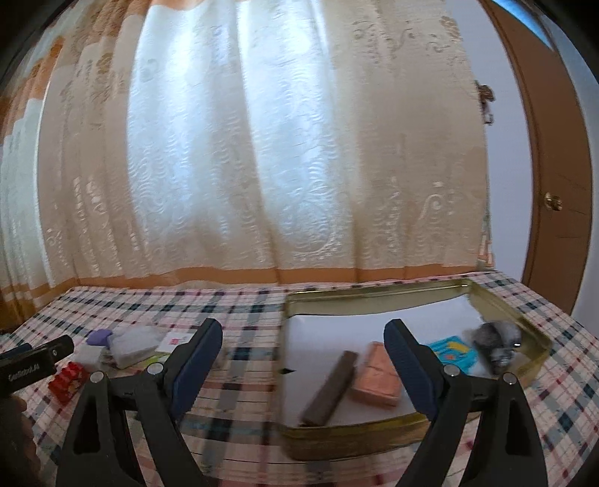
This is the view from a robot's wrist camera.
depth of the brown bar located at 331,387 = 164mm
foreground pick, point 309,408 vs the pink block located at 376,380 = point 309,408
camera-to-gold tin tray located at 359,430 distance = 111mm
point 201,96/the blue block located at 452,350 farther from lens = point 201,96
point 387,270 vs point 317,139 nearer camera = point 317,139
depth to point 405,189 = 370mm
